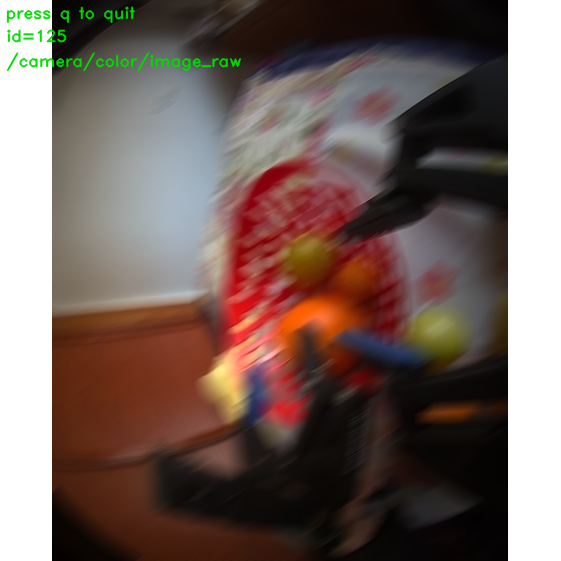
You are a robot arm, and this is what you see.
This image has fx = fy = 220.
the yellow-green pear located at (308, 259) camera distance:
21.4 cm
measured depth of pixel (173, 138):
127.6 cm
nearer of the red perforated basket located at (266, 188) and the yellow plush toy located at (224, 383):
the red perforated basket
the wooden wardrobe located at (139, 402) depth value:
66.1 cm
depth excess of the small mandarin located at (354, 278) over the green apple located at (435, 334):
5.6 cm
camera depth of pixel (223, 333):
106.7 cm
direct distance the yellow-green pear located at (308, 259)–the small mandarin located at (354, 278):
5.3 cm
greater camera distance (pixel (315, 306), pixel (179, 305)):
pixel (179, 305)
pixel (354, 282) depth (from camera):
18.4 cm
